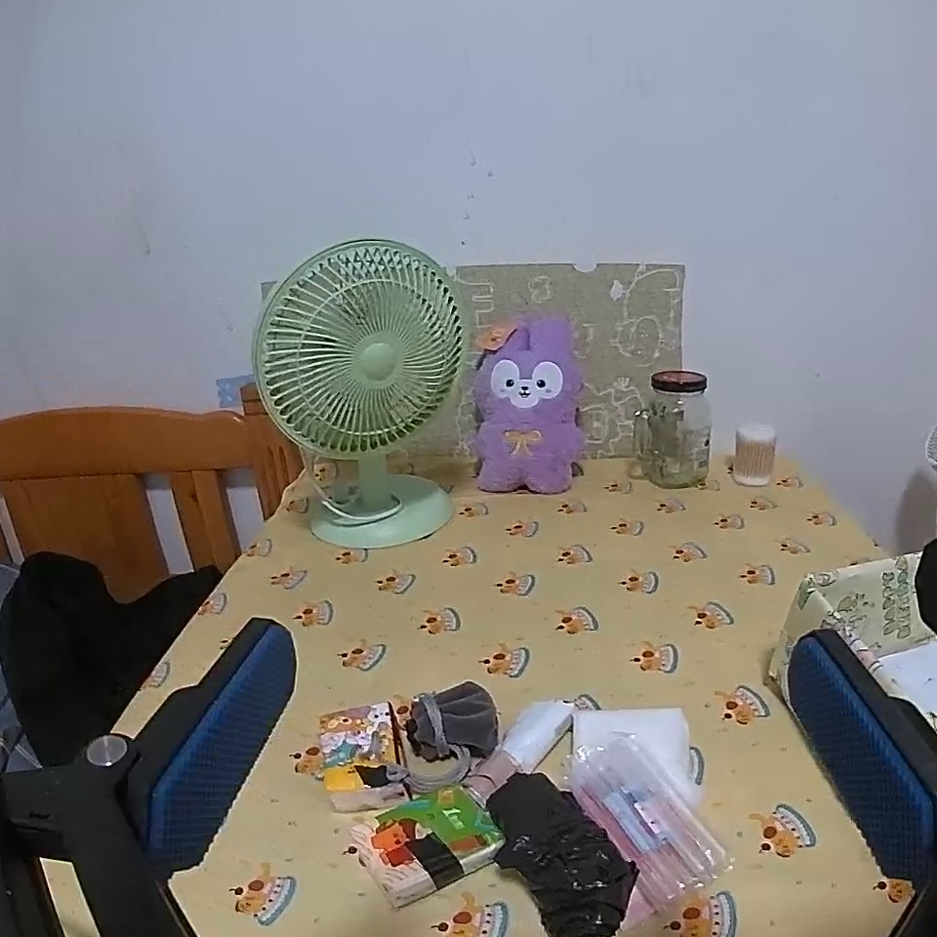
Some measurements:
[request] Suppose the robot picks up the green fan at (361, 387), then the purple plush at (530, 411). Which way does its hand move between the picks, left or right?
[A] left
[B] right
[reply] B
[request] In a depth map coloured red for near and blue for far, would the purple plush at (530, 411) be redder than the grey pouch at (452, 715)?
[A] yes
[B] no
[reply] B
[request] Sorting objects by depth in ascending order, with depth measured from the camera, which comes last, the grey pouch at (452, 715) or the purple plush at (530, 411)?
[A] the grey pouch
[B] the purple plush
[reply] B
